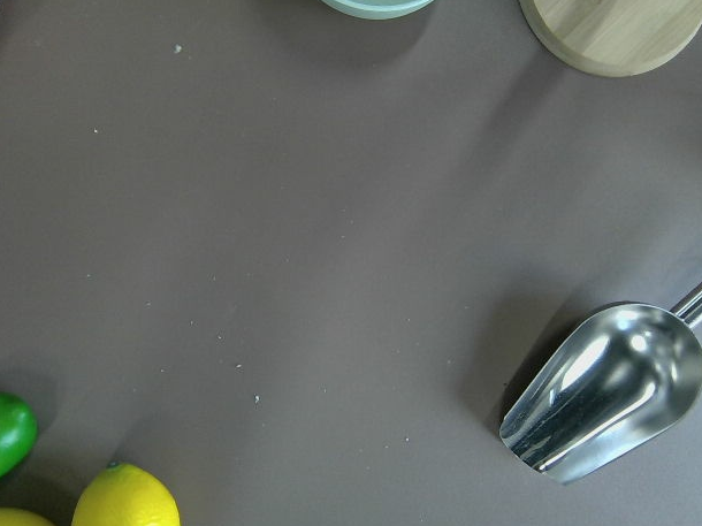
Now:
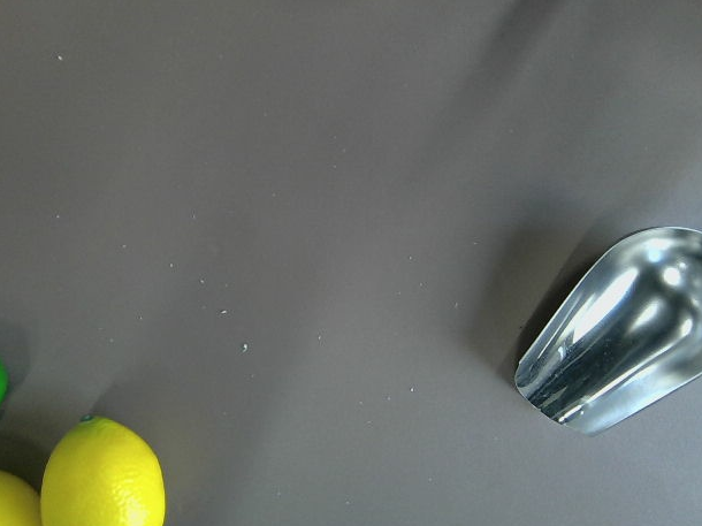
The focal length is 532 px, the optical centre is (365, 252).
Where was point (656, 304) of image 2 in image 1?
[625, 367]
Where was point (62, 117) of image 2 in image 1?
[96, 185]
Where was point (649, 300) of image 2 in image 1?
[619, 363]
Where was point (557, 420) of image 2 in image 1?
[537, 468]
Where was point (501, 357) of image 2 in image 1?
[487, 410]
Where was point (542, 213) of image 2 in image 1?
[526, 282]
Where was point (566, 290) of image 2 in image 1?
[548, 351]
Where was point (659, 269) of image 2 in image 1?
[628, 336]
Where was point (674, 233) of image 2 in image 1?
[640, 308]
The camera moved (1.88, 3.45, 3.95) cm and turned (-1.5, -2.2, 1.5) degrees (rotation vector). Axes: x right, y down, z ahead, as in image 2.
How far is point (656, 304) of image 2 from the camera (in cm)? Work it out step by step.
Match in image 1: (625, 367)
Lens distortion: small
Corrected for the turn = (625, 367) rotated by (1.5, 2.2, -1.5) degrees = (652, 347)
Shift in y = 347 - 304 = 43 px
Pixels from centre = 347 - 252 = 95 px
Depth = (focal length * move down - pixels from centre * move ahead) / shift = (532 * 3.45 - 95 * 3.95) / 43 = (1835.4 - 375.25) / 43 = 1460.15 / 43 = 34.0 cm
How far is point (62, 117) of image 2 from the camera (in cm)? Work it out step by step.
Match in image 1: (96, 185)
Lens distortion: small
Corrected for the turn = (96, 185) rotated by (1.5, 2.2, -1.5) degrees = (119, 179)
Shift in y = 179 - 117 = 62 px
Pixels from centre = 179 - 252 = -73 px
Depth = (focal length * move down - pixels from centre * move ahead) / shift = (532 * 3.45 - (-73) * 3.95) / 62 = (1835.4 - (-288.35)) / 62 = 2123.75 / 62 = 34.3 cm
